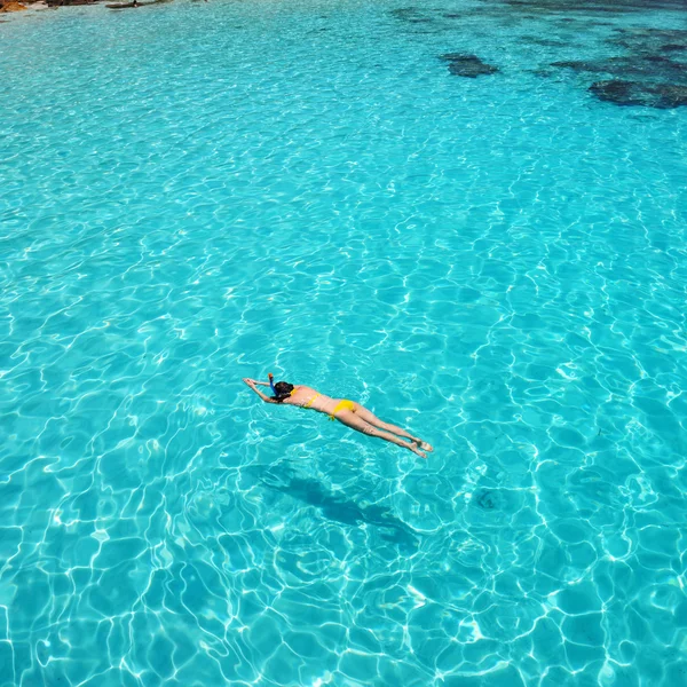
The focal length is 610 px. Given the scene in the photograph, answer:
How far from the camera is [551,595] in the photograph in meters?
6.40

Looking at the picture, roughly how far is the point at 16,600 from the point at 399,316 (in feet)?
22.1

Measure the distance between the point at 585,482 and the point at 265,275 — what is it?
6.70 m

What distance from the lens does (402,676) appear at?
5.82 meters

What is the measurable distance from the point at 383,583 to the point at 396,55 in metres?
22.9

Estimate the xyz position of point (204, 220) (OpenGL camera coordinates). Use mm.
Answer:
(-3020, 2672, -13281)

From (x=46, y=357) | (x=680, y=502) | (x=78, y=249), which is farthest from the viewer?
(x=78, y=249)

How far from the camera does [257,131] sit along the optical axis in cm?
1753

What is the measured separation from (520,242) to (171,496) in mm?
8377

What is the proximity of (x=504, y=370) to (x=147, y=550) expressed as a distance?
558 cm

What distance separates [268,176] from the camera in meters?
15.0

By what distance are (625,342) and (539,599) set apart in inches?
193

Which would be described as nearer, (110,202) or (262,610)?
(262,610)

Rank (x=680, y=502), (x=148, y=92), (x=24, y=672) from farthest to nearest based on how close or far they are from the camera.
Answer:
(x=148, y=92)
(x=680, y=502)
(x=24, y=672)

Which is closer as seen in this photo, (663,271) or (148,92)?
(663,271)

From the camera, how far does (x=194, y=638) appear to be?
615 centimetres

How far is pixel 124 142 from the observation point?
17031 mm

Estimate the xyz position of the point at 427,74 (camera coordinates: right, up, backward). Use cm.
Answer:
(305, 973, -2217)

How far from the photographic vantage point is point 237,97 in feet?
66.2

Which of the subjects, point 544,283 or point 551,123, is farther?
point 551,123

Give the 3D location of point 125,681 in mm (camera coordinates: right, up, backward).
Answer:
(-2078, -3223, -5828)

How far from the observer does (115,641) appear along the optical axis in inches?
242

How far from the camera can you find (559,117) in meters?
18.1
